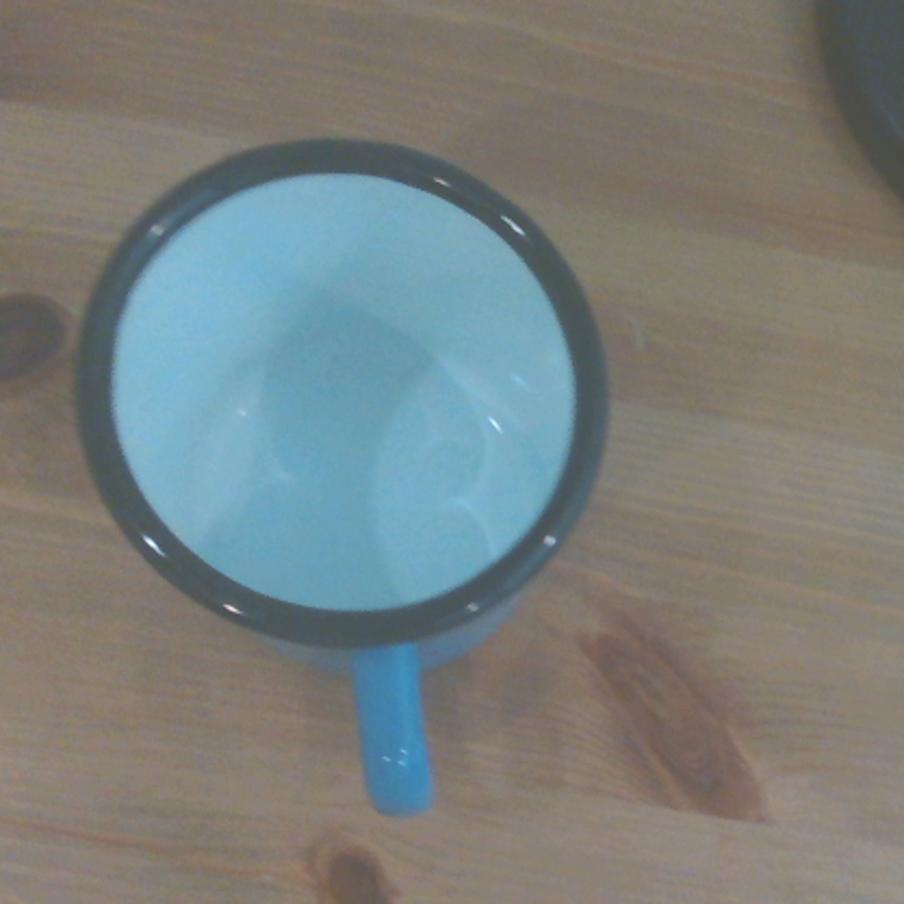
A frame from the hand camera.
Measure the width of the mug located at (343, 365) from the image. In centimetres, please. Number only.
8.9
